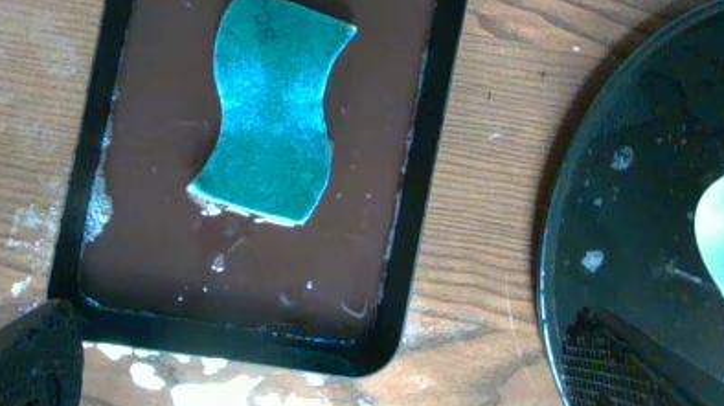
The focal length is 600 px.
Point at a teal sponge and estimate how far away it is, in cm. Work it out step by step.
Position in the image: (267, 107)
Edges: (252, 213), (291, 2)
Span in the image = √((291 − 252)² + (213 − 2)²) = 215 px
True span ≈ 12.4 cm
Depth = focal length × true span / span in the image = 600 × 12.4 / 215 = 34.6 cm
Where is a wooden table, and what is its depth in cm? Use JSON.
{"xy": [282, 390], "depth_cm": 35.6}
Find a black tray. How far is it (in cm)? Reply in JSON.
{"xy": [653, 234], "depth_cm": 38.3}
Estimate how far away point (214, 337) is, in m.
0.340
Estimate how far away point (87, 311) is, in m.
0.332
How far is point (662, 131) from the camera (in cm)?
38.3
